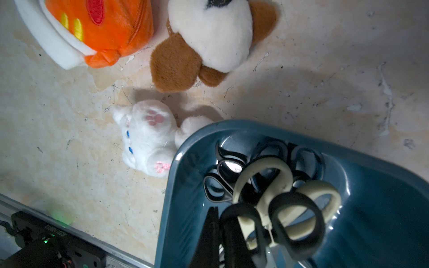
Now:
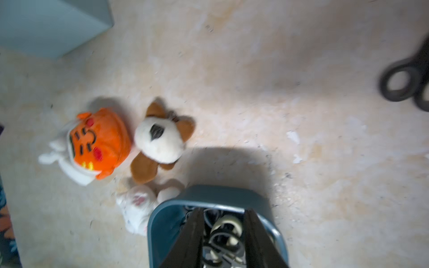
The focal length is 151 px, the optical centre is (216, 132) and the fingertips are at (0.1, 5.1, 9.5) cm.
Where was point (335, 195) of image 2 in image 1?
out of view
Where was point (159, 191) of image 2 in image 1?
[185, 118]
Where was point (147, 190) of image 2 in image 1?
[168, 110]
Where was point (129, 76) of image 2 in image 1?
out of view
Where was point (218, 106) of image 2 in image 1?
out of view
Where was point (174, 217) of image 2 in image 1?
[201, 162]
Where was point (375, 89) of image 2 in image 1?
out of view
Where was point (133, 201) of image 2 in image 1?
[146, 117]
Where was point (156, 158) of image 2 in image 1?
[203, 52]
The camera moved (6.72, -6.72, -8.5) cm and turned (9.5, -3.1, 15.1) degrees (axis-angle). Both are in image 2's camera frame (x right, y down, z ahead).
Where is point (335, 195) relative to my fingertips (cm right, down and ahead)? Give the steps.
Match in image 1: out of view, so can't triangulate
Depth by eye ≈ 19.1 cm
Right of the camera ≈ 15.1 cm
Down from the camera ≈ 7.5 cm
From the fingertips = (right, down, depth) - fingertips = (15.1, 7.5, 19.1) - (0.1, 5.1, 9.5) = (15.0, 2.4, 9.6) cm
Would the fingertips close on that exact spot? no
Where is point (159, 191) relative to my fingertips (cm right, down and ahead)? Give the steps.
Match in image 1: (185, 118)
Lens distortion: small, but non-square pixels can throw off triangulation
Depth by eye ≈ 23.1 cm
Right of the camera ≈ -8.7 cm
Down from the camera ≈ 8.5 cm
From the fingertips = (right, down, depth) - fingertips = (-8.7, 8.5, 23.1) - (0.1, 5.1, 9.5) = (-8.8, 3.4, 13.6) cm
Would the fingertips close on that exact spot? no
